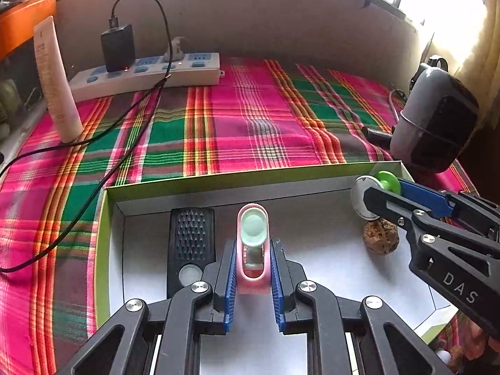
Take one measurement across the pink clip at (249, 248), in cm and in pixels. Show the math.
Real size ~ 1.7 cm
Edges: (236, 248), (270, 248)
Size in pixels = 270 - 236 = 34 px
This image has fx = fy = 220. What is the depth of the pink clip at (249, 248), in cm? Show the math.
Depth = focal length * real size / size in pixels = 220 * 1.7 / 34 = 11.0 cm
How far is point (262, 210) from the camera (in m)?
0.121
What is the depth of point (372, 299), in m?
0.065
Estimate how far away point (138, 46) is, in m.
0.312
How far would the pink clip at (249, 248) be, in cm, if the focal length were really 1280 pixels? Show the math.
Depth = focal length * real size / size in pixels = 1280 * 1.7 / 34 = 64.0 cm
